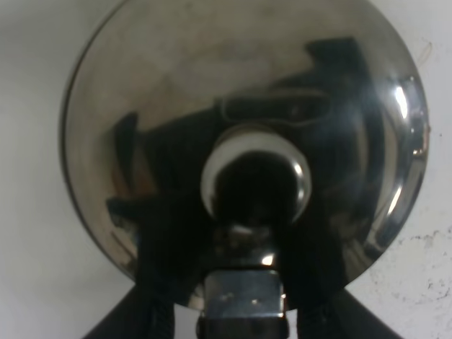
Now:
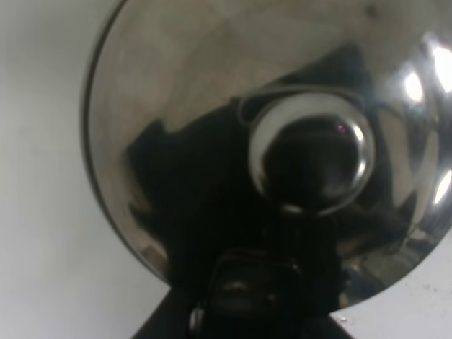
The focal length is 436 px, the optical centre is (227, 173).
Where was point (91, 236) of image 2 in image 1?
[50, 210]
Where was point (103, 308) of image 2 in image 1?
[56, 289]
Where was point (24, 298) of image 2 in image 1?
out of view
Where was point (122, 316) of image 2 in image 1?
[76, 299]
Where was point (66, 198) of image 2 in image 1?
[26, 166]
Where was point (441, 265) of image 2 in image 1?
[413, 273]
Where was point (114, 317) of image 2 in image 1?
[67, 300]
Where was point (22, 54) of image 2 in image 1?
out of view
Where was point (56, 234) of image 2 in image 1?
[10, 205]
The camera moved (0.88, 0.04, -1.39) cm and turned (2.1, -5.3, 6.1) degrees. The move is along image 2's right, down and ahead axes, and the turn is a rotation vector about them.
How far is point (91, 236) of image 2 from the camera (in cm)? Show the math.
Match in image 1: (50, 210)
Lens distortion: small
Corrected for the turn = (50, 210) rotated by (-2.1, 5.3, -6.1) degrees = (100, 241)
Shift in x = 100 - 91 = 9 px, too small to triangulate
Depth ≈ 20.4 cm
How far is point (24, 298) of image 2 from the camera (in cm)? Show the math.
Match in image 1: out of view, so can't triangulate
Depth ≈ 21.2 cm
